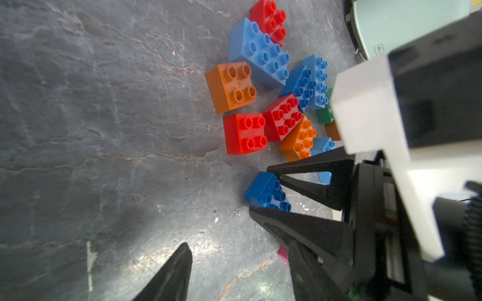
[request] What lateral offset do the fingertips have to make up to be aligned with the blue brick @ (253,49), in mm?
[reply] 13 right
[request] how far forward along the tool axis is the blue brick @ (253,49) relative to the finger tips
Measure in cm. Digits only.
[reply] 10.5
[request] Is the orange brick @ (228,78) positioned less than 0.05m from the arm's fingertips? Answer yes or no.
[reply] No
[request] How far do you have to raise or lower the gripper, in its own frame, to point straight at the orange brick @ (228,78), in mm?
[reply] 77 up
